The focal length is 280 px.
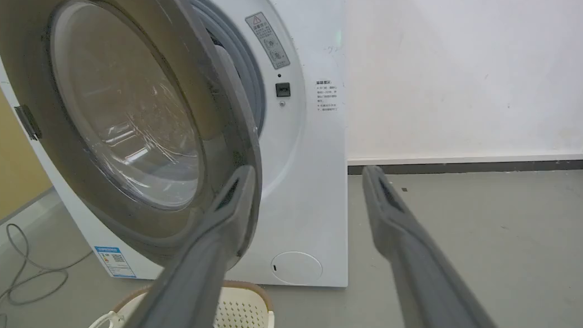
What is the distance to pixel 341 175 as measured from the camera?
1.540 feet

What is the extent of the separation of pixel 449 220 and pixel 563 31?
63.8 centimetres

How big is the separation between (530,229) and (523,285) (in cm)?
21.2

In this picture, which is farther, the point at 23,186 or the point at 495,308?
the point at 23,186

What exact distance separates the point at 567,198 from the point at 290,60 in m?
0.984

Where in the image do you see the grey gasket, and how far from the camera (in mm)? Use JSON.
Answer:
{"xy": [251, 72], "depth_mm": 418}

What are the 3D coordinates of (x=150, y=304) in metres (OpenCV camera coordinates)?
(-0.031, 0.031, 0.061)

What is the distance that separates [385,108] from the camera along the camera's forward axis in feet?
2.965

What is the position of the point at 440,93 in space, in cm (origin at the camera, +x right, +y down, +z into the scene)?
(48.0, -22.8, 85.3)

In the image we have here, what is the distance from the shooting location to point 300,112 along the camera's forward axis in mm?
438

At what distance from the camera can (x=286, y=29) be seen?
1.243 ft

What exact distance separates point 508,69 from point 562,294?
2.062 feet

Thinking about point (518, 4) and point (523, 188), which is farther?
point (523, 188)

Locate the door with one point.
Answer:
[114,111]

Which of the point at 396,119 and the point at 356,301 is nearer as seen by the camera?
the point at 356,301

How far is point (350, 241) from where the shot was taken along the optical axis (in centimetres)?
76.6

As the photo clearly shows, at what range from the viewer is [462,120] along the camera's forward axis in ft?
2.908

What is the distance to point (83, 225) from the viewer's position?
2.067 feet

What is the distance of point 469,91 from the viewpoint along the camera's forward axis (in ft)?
2.748
